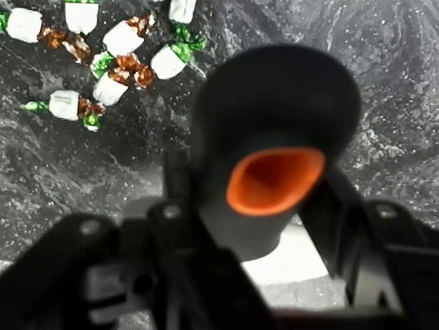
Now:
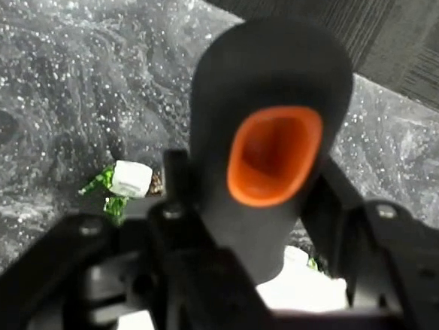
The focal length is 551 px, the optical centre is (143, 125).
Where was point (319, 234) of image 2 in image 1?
on the gripper
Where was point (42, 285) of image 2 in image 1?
on the gripper
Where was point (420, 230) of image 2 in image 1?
on the gripper
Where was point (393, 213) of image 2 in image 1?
on the gripper
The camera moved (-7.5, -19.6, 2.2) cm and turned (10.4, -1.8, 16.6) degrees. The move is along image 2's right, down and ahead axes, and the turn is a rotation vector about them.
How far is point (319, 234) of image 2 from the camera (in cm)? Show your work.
Match in image 1: it moves with the camera, so can't triangulate
Estimated depth: about 14.6 cm
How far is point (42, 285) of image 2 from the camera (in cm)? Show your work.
Match in image 1: it moves with the camera, so can't triangulate
Estimated depth: about 10.0 cm
